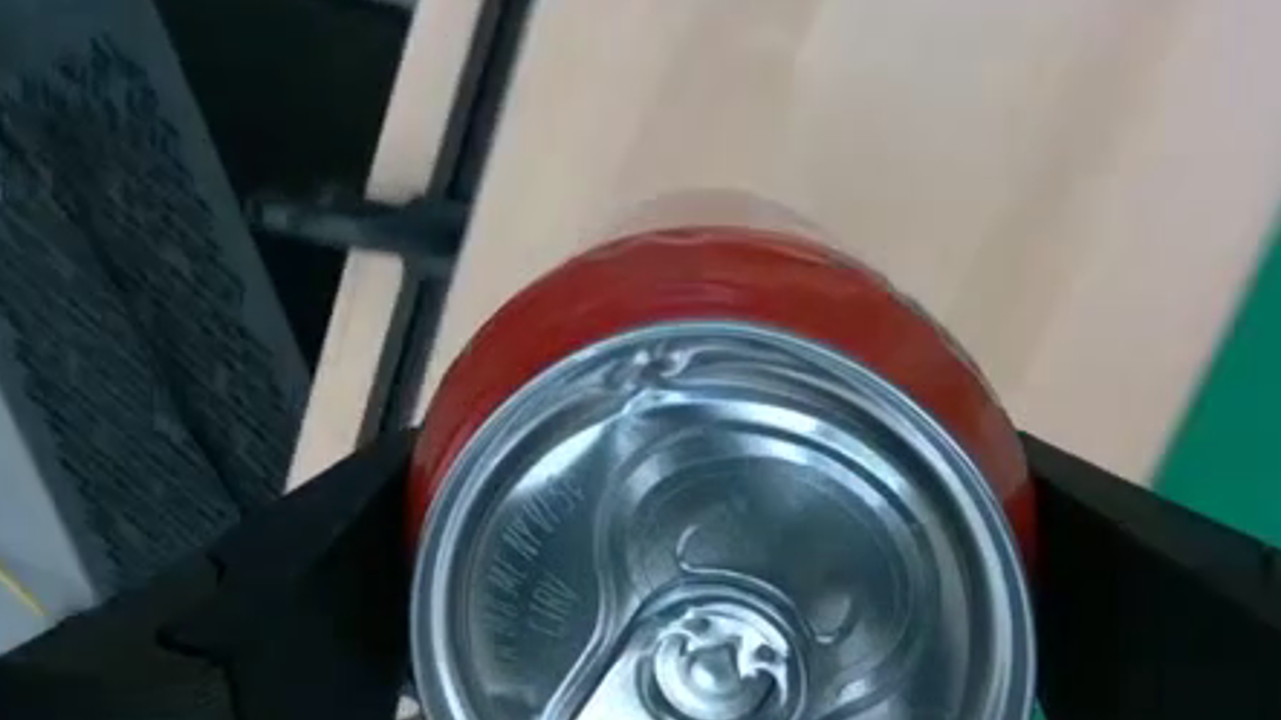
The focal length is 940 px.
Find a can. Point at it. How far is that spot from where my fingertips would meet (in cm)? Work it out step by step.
Where the fingertips would meet: pixel (705, 477), depth ≈ 11.0 cm
Can: pixel (721, 504), depth ≈ 8.1 cm
Forward = object depth − fingertip depth = 8.1 − 11.0 = -2.9 cm
Right of the fingertips ≈ -0.1 cm
Down from the fingertips ≈ -0.3 cm
Straight-line distance = √(forward² + right² + down²) = √((-2.9)² + (-0.1)² + (-0.3)²) = 2.9 cm
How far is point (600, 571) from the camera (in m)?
0.083
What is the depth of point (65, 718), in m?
0.046
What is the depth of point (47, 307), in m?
0.655
